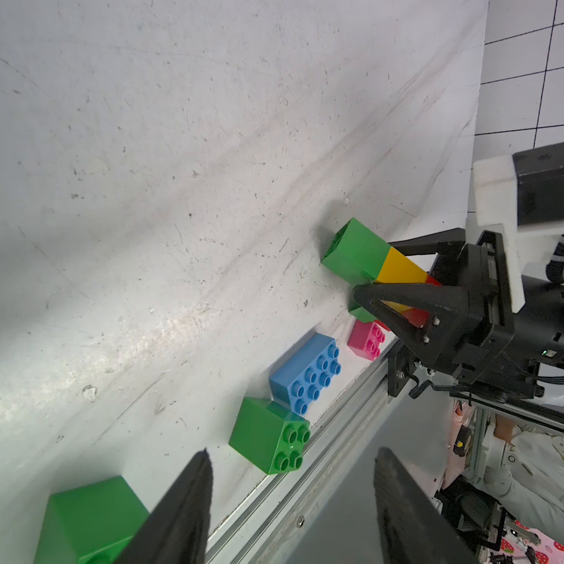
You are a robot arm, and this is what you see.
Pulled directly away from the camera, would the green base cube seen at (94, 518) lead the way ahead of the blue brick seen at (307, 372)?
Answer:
no
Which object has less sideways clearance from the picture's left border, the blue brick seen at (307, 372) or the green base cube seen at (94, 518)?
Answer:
the green base cube
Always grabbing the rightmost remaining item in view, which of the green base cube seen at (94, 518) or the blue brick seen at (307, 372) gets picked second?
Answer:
the green base cube
